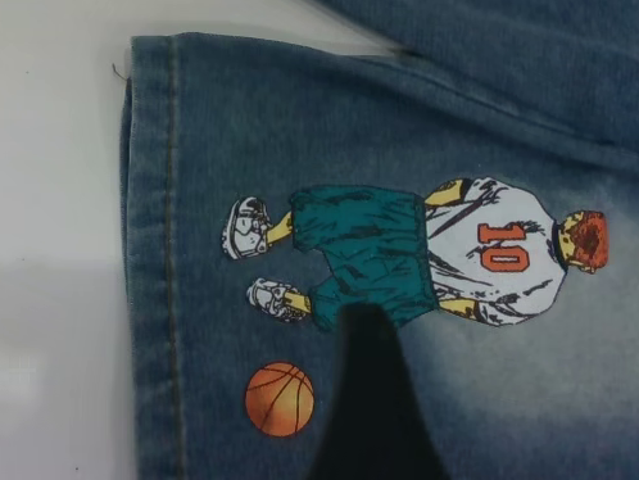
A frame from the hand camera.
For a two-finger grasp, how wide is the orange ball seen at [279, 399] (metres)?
0.027 metres

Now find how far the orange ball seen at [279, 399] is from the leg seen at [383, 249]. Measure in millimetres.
74 millimetres

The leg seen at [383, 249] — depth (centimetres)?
32.3 centimetres

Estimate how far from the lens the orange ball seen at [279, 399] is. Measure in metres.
0.300 metres

